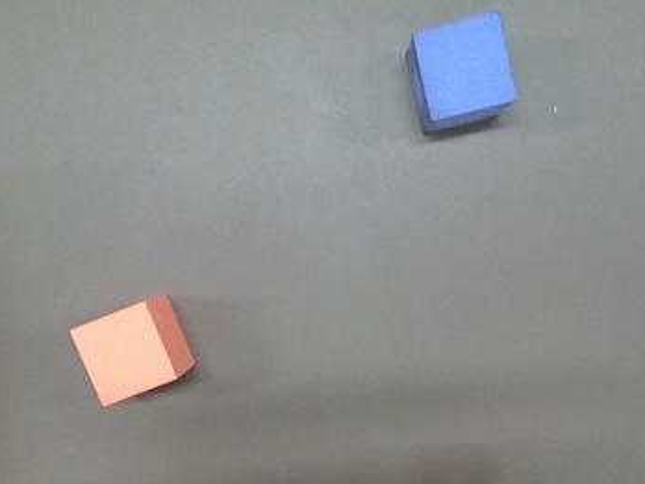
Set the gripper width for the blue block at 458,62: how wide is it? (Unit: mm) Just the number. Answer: 64
